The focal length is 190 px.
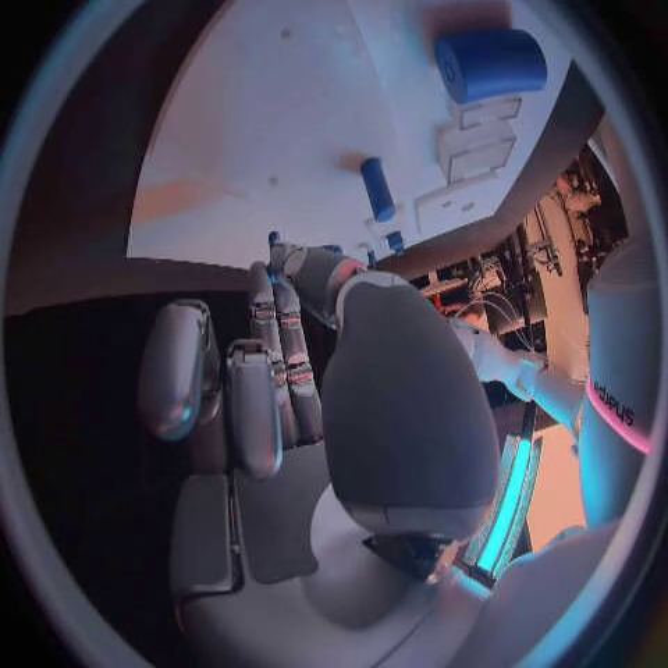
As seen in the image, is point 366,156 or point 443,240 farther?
point 443,240

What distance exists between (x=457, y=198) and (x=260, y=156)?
0.751 feet

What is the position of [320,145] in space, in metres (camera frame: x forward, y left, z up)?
(0.102, 0.005, 0.102)

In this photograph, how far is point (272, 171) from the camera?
111 mm

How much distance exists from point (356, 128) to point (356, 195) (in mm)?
70

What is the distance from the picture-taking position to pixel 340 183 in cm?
14.2

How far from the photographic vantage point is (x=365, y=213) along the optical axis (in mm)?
199

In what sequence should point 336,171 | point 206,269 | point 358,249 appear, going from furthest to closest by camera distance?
point 358,249 → point 206,269 → point 336,171

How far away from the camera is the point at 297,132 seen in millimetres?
88

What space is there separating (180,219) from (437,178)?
248mm

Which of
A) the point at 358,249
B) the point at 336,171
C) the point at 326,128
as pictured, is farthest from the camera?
the point at 358,249

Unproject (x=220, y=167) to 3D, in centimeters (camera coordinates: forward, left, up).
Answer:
(9.1, 7.0, 8.7)

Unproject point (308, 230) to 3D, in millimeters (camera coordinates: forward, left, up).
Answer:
(200, 23, 94)

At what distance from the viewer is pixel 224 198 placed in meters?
0.116

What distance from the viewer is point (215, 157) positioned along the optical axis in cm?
8.3

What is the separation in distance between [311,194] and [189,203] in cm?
10.0

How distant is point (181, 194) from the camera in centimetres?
9.3

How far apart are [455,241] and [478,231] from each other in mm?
61

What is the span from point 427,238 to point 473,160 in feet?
0.751

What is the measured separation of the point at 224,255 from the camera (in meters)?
0.189

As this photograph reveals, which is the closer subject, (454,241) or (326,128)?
(326,128)

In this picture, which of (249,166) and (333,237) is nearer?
(249,166)

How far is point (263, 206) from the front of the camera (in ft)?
0.465
